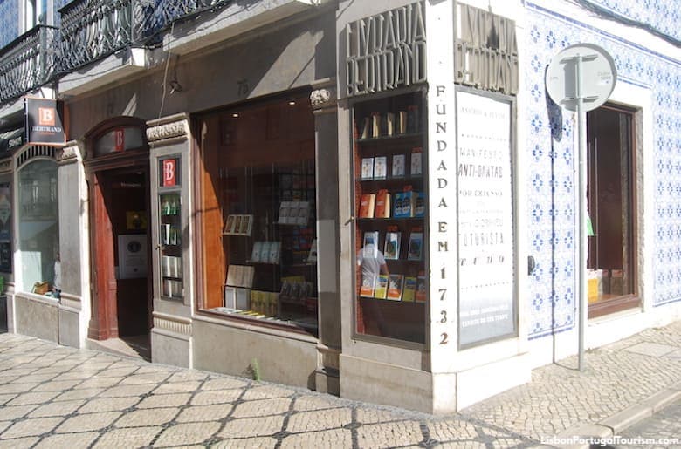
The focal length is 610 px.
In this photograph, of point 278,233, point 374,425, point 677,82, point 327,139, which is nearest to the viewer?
point 374,425

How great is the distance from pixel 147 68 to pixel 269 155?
2396 millimetres

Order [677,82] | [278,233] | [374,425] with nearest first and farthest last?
[374,425]
[278,233]
[677,82]

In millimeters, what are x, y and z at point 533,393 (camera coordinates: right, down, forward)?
(1737, 1529, 5473)

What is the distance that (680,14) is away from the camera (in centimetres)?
861

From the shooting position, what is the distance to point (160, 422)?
18.2 feet

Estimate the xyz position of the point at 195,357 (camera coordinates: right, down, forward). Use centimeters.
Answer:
(-183, 168, 764)

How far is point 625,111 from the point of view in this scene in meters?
7.75

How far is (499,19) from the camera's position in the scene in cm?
554

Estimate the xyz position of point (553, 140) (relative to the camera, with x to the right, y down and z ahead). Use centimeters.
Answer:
(230, -90, 655)

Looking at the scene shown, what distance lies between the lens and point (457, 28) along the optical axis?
5.17 metres

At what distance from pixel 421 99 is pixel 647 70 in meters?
4.38

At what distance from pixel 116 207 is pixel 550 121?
6.91m

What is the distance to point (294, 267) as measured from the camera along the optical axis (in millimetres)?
6941

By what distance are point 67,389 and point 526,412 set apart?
5.23 meters

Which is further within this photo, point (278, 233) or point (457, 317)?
point (278, 233)

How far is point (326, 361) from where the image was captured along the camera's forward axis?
6062 millimetres

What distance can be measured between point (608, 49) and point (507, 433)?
497cm

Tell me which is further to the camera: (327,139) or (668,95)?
(668,95)

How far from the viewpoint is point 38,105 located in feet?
32.2

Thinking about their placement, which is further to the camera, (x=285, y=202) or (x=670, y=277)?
(x=670, y=277)

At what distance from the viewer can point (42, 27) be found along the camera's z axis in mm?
10242

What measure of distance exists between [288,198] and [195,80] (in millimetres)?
2069
